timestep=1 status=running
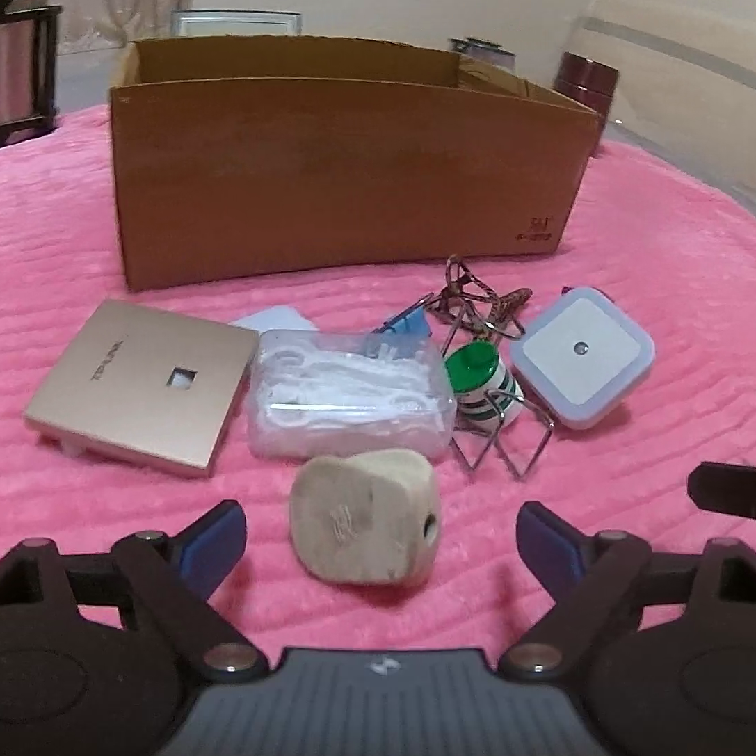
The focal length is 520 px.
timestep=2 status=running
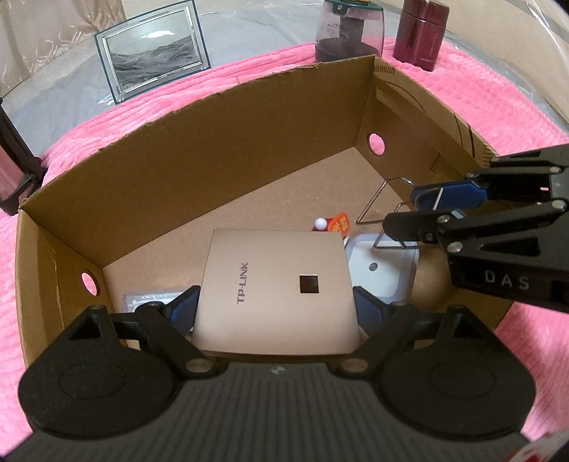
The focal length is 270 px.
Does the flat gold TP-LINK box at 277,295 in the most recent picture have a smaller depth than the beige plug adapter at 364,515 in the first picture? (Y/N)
Y
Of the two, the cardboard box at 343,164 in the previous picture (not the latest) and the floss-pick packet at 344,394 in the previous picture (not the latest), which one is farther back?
The cardboard box
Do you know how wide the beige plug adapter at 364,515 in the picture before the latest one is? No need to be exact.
2 inches
